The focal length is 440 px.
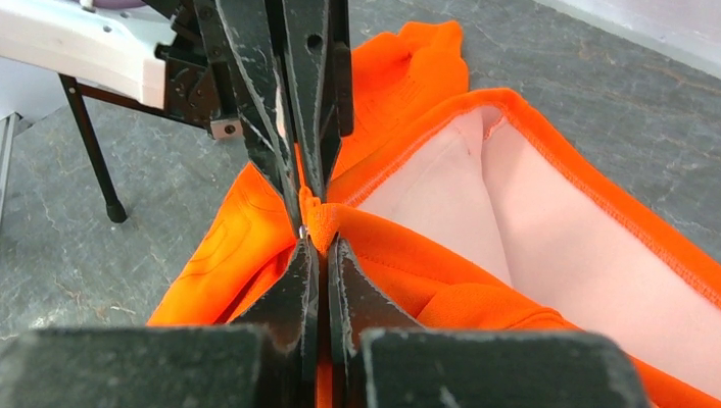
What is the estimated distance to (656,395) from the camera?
235mm

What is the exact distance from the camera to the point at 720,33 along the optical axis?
15.05 inches

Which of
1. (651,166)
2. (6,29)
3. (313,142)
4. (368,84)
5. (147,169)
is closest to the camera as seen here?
(313,142)

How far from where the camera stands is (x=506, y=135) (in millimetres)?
386

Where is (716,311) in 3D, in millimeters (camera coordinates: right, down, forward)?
(209, 63, 274)

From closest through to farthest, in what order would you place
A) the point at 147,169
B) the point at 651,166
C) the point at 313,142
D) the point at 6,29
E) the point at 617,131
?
the point at 313,142, the point at 6,29, the point at 651,166, the point at 617,131, the point at 147,169

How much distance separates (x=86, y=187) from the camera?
549 millimetres

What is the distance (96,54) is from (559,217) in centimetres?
34.9

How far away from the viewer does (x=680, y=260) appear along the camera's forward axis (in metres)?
0.29

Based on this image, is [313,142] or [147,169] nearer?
[313,142]

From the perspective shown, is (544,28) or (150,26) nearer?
(150,26)

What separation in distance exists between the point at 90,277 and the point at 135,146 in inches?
7.75

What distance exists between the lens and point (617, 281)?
0.30 m

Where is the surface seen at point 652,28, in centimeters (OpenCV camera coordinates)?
(27.0, -16.4, 42.3)

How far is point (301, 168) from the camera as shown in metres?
0.18

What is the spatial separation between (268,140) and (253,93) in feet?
0.09

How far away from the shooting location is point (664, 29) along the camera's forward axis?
0.42 m

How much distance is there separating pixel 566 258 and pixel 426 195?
10.7cm

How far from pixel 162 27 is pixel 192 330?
32.0cm

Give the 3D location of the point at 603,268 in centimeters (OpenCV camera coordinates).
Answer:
(16.2, 4.3, 30.7)

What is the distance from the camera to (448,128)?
0.34m

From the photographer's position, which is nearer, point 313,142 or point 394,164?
point 313,142

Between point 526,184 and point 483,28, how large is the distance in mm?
227
